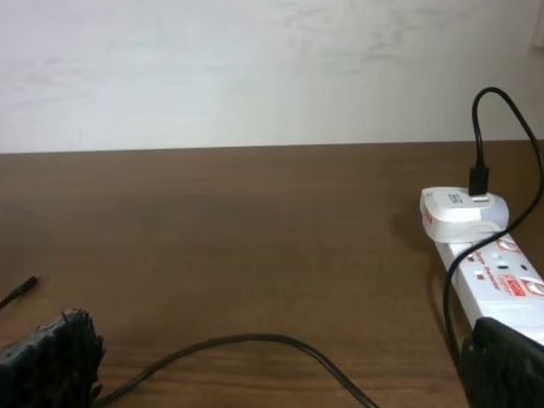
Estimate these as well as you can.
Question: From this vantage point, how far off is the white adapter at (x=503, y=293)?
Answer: 0.295 metres

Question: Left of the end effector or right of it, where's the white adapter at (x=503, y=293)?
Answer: right

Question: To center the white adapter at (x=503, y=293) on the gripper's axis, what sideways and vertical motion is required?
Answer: 0.165 metres to the right / 0.123 metres down

